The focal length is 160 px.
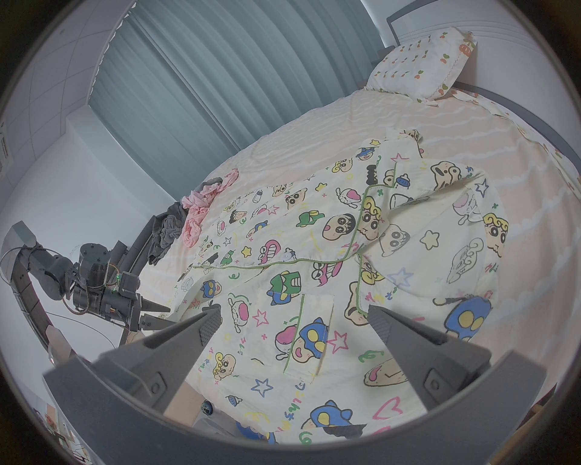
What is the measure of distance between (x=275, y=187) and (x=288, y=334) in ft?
1.03

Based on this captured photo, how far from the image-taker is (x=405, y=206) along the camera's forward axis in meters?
0.18

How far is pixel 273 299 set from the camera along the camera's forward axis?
0.659ft

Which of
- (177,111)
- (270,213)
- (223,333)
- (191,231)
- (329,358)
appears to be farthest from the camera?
(177,111)

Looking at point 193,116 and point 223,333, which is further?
point 193,116

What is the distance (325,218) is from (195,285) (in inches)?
11.31

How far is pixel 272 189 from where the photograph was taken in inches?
14.99

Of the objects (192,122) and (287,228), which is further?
(192,122)

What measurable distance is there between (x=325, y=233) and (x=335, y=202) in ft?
0.21

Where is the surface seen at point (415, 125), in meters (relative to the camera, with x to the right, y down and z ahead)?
(0.303, -0.258, 0.265)

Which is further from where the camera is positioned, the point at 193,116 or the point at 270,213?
the point at 193,116

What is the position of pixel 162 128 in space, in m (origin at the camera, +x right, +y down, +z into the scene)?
(-1.529, -1.249, 1.326)

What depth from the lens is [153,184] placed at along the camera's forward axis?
6.405ft

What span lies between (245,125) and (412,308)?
69.51 inches

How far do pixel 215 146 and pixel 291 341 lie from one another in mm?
1952

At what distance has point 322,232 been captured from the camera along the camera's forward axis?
22.4 centimetres

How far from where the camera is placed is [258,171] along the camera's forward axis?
0.55 metres

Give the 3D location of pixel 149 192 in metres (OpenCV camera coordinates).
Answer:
(-2.233, -0.639, 1.918)

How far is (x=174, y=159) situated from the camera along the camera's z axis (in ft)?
5.45

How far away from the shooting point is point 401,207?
18.2 centimetres

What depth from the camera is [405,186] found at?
0.527ft

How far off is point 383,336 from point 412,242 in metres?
0.12

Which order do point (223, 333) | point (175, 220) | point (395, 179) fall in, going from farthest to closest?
point (175, 220), point (223, 333), point (395, 179)
